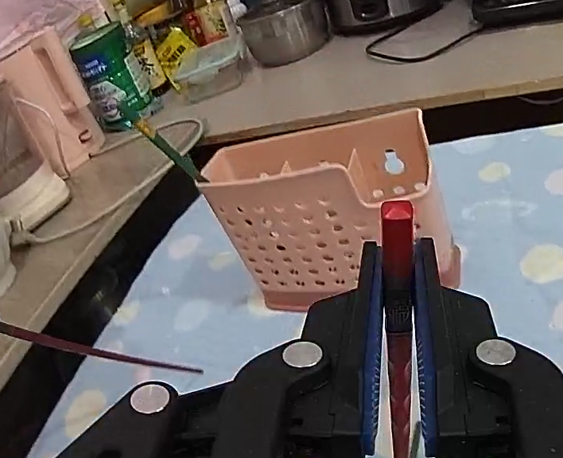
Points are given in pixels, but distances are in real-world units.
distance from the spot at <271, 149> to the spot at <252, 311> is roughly 6.3 inches
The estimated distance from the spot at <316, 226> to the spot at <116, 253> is 19.4 inches.
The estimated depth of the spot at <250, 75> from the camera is 38.5 inches.
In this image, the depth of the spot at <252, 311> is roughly 19.0 inches.
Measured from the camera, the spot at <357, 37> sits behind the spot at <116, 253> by 5.9 inches.
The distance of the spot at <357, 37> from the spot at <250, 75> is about 9.1 inches.
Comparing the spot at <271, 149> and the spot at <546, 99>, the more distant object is the spot at <546, 99>.
